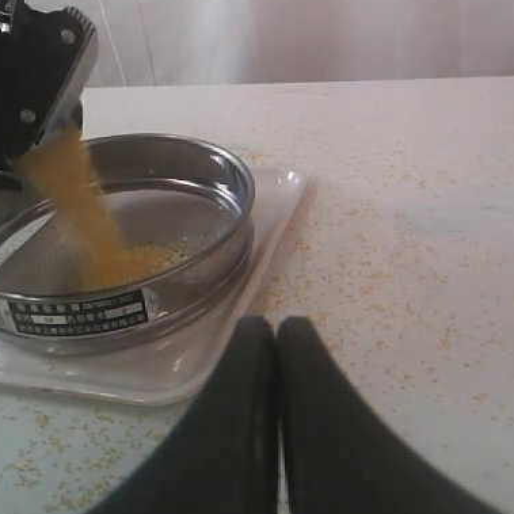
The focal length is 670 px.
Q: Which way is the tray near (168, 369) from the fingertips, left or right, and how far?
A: Left 51mm
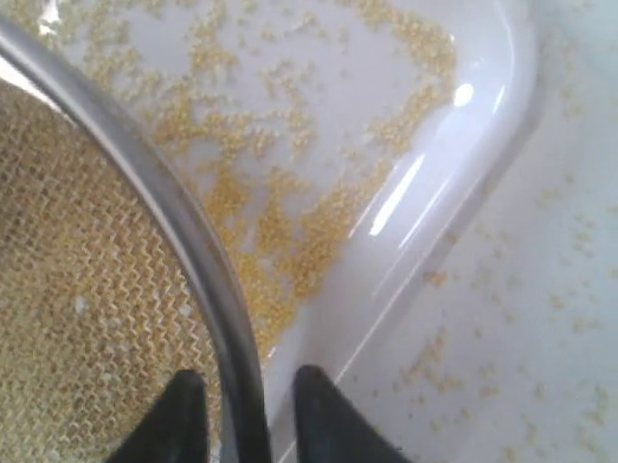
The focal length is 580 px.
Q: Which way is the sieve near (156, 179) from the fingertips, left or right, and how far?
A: Left 20mm
